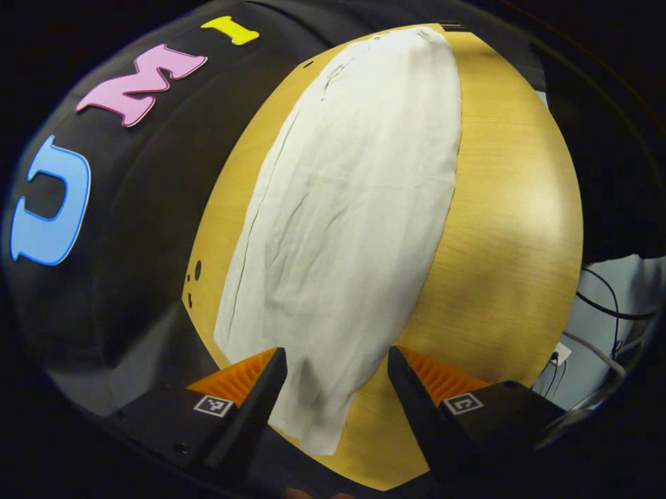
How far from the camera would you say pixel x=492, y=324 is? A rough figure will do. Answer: Approximately 11 cm.
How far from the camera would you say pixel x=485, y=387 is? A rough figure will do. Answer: Approximately 6 cm.
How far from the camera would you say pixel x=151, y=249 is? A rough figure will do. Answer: Approximately 48 cm.
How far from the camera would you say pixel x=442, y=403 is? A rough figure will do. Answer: Approximately 6 cm.
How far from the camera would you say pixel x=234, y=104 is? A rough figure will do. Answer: Approximately 53 cm.
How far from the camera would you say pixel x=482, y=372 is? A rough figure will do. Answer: Approximately 10 cm.
